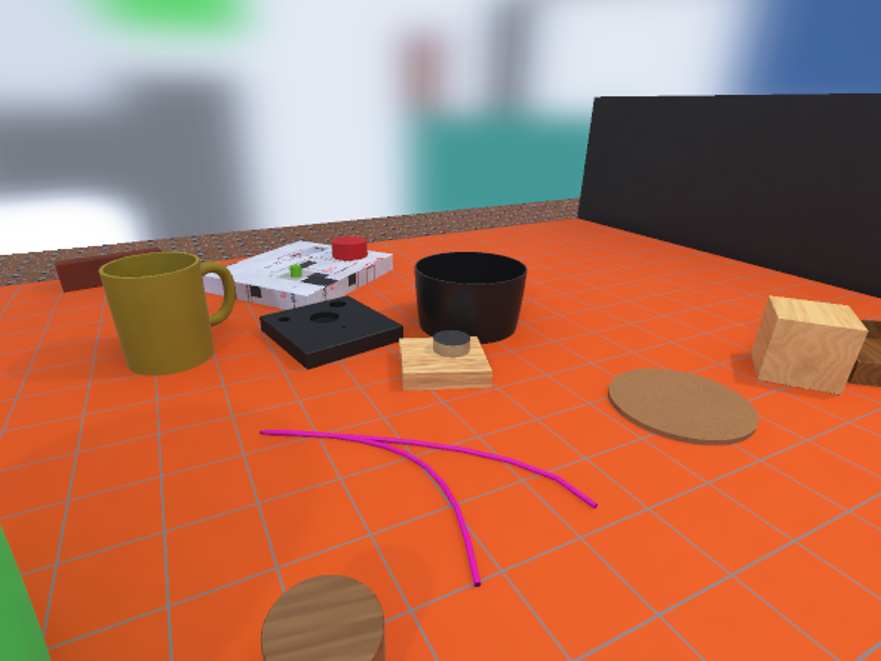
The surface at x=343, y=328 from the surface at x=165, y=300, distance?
Roughly 0.141 metres.
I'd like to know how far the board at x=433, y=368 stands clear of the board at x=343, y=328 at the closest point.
Roughly 0.019 metres.
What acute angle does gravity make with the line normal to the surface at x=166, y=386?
Roughly 0 deg.
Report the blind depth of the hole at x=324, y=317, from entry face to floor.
Roughly 0.006 metres.
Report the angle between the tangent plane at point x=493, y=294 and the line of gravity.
Roughly 2 deg.
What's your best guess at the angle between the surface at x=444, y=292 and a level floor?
Roughly 87 deg.
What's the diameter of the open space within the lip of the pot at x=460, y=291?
Roughly 0.098 metres.
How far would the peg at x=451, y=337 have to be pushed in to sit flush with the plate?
Roughly 0.010 metres.
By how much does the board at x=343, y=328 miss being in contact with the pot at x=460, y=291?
Roughly 0.023 metres.
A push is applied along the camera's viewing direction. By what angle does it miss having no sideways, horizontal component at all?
Roughly 66 deg.
